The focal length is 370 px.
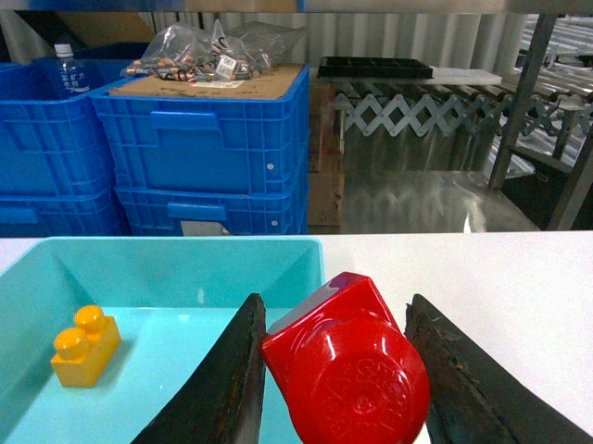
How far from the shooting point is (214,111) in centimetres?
56.4

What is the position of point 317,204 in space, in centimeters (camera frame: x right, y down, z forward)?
(4.6, -7.8, 109.6)

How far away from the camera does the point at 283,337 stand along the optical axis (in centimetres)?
8.3

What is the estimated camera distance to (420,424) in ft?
0.234

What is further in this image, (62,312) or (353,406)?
(62,312)

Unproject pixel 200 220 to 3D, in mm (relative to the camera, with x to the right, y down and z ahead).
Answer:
(-181, -19, 666)

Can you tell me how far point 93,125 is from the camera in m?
0.601

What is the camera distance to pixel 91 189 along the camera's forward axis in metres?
0.619

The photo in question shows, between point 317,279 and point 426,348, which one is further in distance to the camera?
point 317,279

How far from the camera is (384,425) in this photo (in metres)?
0.068

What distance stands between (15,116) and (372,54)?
5.759 ft

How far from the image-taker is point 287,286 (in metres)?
0.436

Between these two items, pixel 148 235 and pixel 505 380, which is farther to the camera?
pixel 148 235

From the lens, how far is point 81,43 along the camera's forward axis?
4.237 feet

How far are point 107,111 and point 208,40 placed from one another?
28.4 cm

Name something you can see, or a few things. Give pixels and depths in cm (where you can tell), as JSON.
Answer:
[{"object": "red block", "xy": [347, 371], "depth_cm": 6.9}, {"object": "shelf", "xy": [528, 88], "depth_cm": 117.3}, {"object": "blue box", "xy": [168, 254]}]

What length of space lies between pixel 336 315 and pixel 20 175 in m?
0.708

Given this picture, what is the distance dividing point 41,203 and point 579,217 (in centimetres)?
130.4
